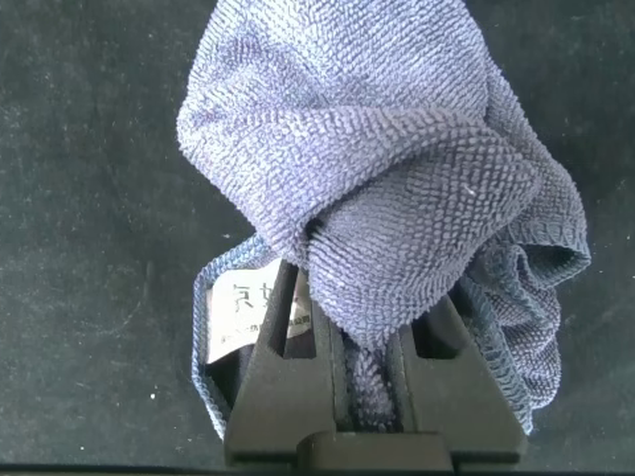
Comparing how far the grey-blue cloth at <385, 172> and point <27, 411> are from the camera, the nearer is the grey-blue cloth at <385, 172>.
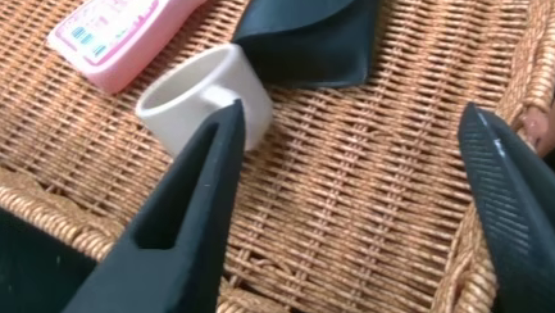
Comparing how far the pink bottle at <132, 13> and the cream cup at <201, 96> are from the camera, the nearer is the cream cup.
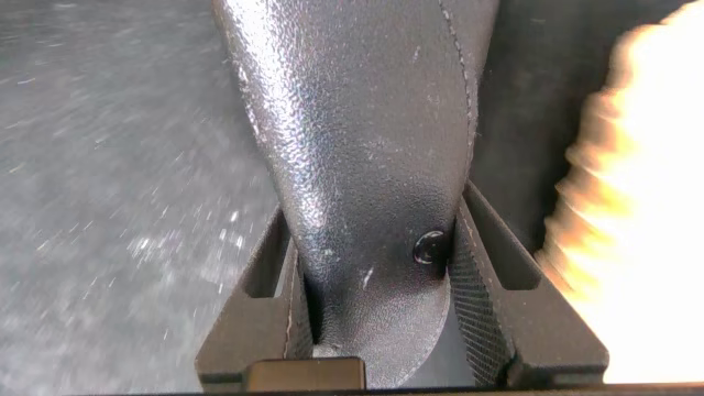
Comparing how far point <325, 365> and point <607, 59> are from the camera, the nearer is point <325, 365>.
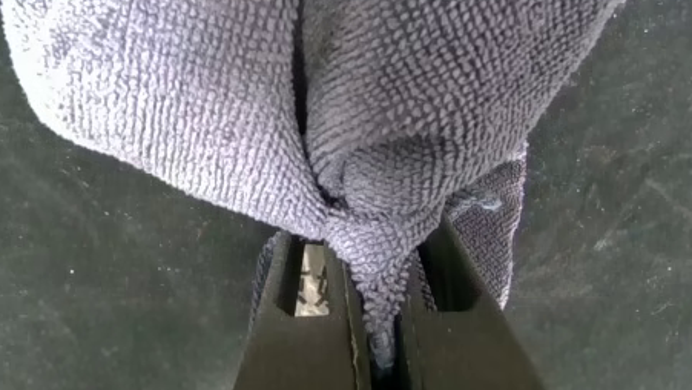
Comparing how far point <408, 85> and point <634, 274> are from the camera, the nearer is point <408, 85>.
